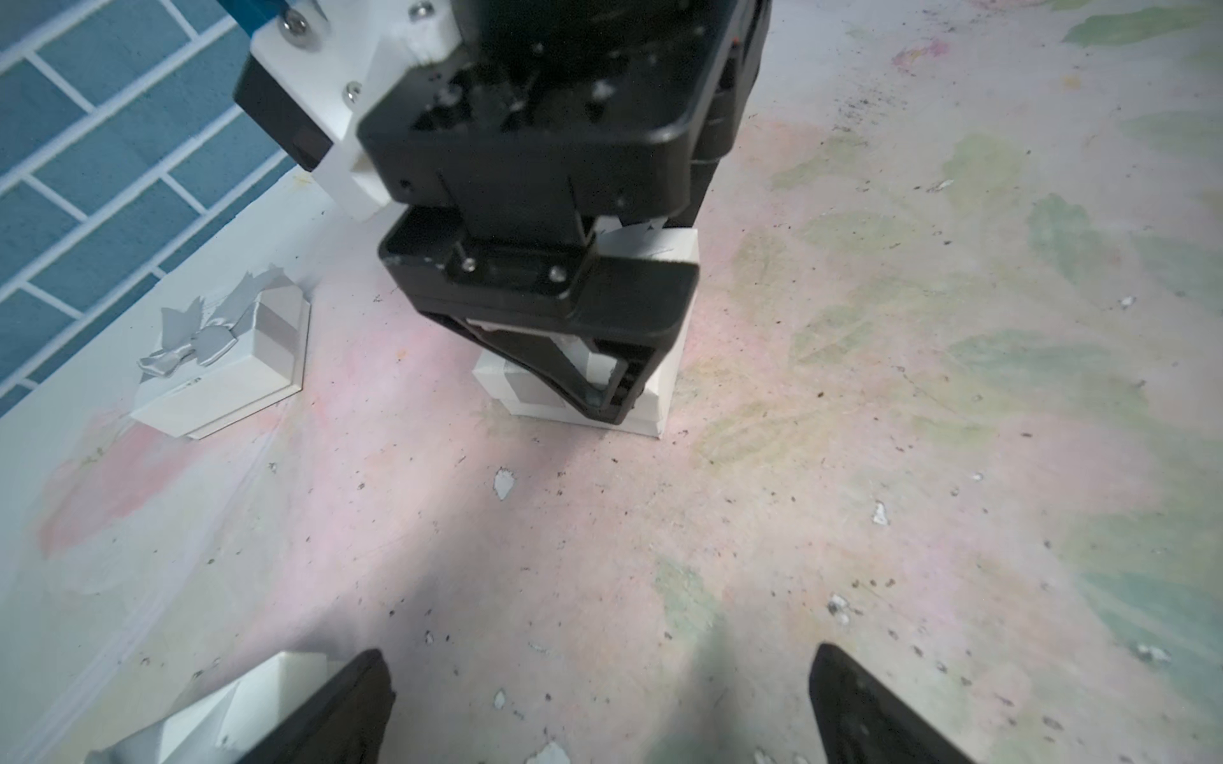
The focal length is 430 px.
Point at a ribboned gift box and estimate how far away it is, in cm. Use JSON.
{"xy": [227, 364], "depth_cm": 21.4}
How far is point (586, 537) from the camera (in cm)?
15.6
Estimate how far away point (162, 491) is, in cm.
22.8
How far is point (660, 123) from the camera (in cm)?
6.0
